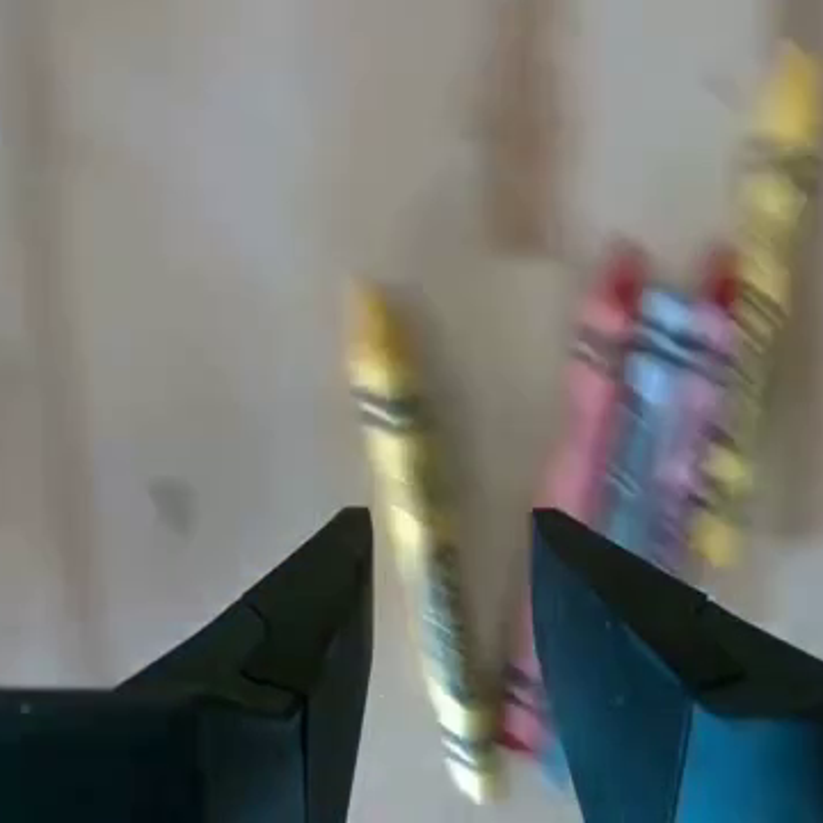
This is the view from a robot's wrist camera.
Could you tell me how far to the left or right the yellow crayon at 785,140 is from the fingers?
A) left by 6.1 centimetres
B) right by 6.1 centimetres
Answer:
B) right by 6.1 centimetres
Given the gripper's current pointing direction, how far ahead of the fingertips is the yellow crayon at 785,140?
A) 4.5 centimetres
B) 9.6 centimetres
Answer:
A) 4.5 centimetres
